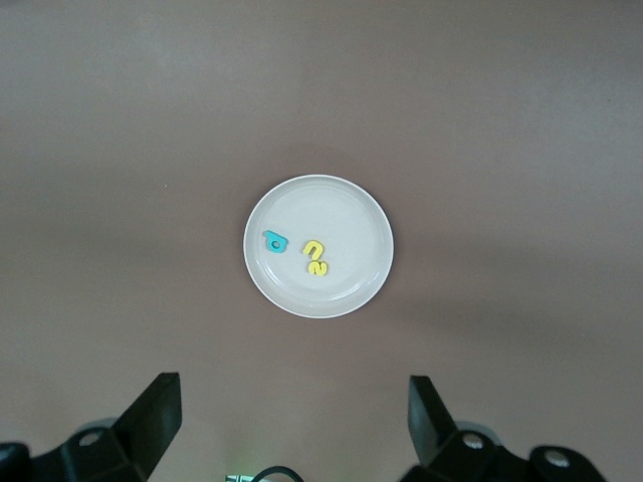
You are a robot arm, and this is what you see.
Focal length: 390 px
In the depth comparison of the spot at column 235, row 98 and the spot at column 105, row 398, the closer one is the spot at column 235, row 98.
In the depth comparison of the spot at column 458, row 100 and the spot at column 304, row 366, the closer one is the spot at column 458, row 100.
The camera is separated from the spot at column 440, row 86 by 47.6 centimeters.
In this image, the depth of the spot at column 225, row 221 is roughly 53.9 centimeters.
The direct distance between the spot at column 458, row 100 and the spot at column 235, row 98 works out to 28.0 centimeters.
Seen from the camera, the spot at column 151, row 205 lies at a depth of 54.0 centimeters.
